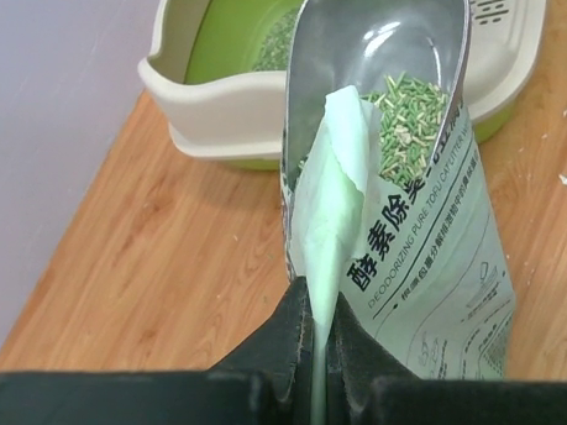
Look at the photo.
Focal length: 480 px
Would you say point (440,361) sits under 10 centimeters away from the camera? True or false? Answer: false
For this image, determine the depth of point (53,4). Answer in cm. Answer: Approximately 62 centimeters.
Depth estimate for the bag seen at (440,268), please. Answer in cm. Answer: The depth is 19 centimeters.
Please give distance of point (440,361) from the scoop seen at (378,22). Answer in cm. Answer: Looks like 16 centimeters.
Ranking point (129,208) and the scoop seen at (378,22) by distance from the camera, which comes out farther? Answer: Point (129,208) is the farther one.
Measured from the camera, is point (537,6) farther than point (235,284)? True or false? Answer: false
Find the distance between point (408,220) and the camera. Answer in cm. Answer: Approximately 17 centimeters.
